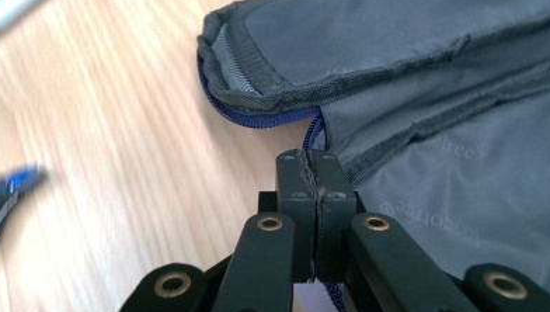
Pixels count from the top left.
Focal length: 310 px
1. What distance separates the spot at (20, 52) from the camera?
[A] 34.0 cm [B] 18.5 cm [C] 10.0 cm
[B] 18.5 cm
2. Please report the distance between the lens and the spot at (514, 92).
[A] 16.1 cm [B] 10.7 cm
[A] 16.1 cm
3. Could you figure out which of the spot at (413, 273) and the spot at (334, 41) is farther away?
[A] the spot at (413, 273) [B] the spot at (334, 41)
[B] the spot at (334, 41)
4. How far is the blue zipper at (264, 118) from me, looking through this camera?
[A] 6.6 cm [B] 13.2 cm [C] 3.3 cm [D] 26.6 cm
[B] 13.2 cm
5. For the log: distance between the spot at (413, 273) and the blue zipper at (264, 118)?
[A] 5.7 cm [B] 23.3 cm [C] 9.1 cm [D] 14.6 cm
[C] 9.1 cm
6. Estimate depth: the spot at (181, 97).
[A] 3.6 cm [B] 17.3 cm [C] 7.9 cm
[B] 17.3 cm
